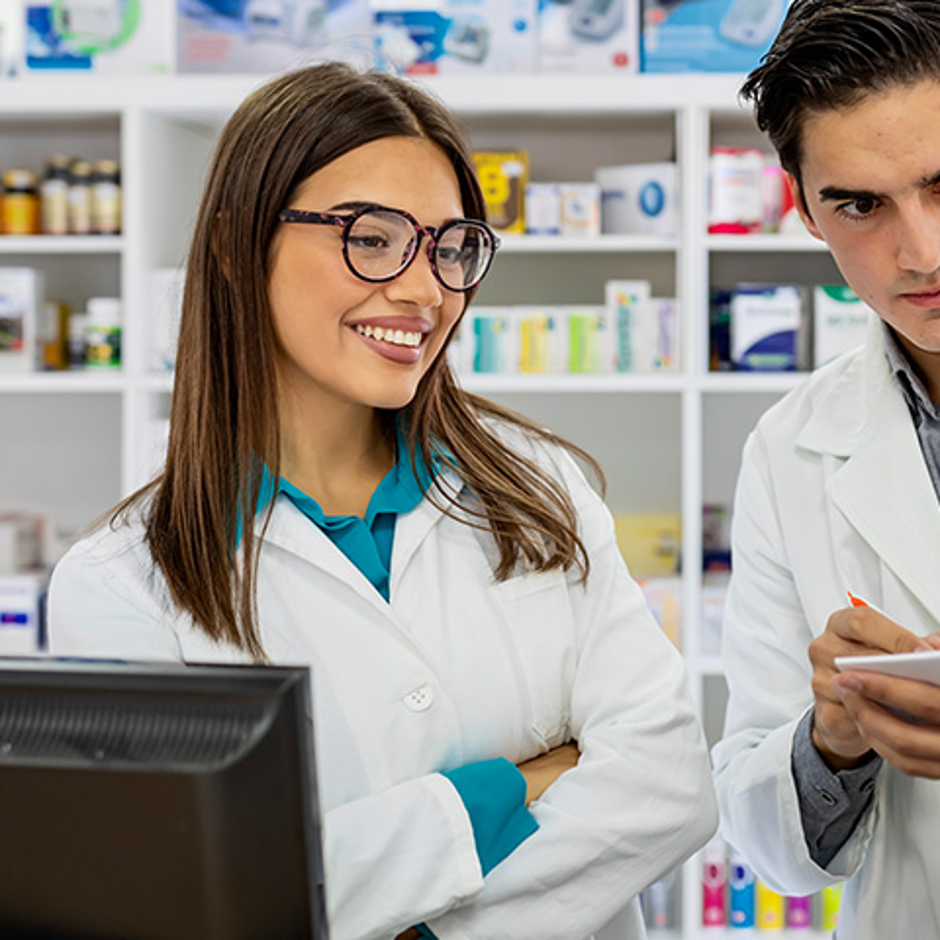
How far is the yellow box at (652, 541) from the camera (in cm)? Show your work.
Edge pixels: (617, 542), (682, 542)
Physical size ~ 15.6 cm
Size in pixels = 682 - 617 = 65 px
Focal length ~ 1440 px
Distance = focal length * physical size / size in pixels = 1440 * 15.6 / 65 = 345.6 cm
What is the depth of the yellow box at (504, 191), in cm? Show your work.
Edge pixels: (500, 151), (503, 231)
Physical size ~ 18.3 cm
Size in pixels = sqrt((503 - 500)**2 + (231 - 151)**2) = 80 px
Distance = focal length * physical size / size in pixels = 1440 * 18.3 / 80 = 329.4 cm
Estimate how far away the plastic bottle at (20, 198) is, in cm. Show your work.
Edge pixels: (20, 168), (20, 235)
Physical size ~ 15.8 cm
Size in pixels = 235 - 168 = 67 px
Distance = focal length * physical size / size in pixels = 1440 * 15.8 / 67 = 339.6 cm
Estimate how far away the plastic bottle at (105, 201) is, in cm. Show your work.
Edge pixels: (106, 159), (105, 234)
Physical size ~ 17.7 cm
Size in pixels = sqrt((106 - 105)**2 + (234 - 159)**2) = 75 px
Distance = focal length * physical size / size in pixels = 1440 * 17.7 / 75 = 339.8 cm
